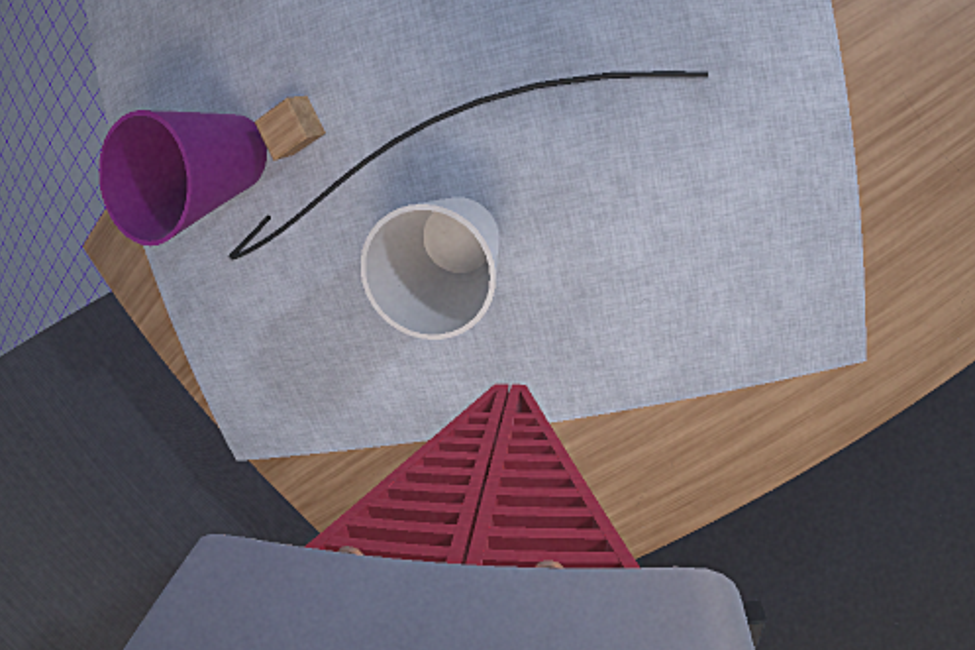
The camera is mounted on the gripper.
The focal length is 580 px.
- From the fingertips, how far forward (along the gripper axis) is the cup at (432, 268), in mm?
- Roughly 202 mm
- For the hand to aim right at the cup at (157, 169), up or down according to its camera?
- Up
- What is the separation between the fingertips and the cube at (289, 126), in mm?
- Roughly 259 mm
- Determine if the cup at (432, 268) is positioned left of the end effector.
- Yes
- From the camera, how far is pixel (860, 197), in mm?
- Roughly 357 mm
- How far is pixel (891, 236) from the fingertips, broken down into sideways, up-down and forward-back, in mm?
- 239 mm right, 9 mm up and 203 mm forward
